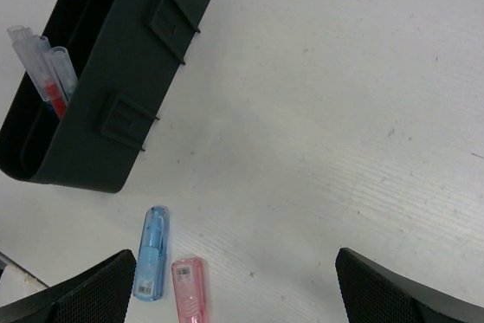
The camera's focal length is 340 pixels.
Relative to the jaws, the side-to-side position of the black organiser @ (126, 44) is 0.084 m to the left.
Along the camera's viewing axis, the black organiser @ (126, 44) is 0.257 m out.
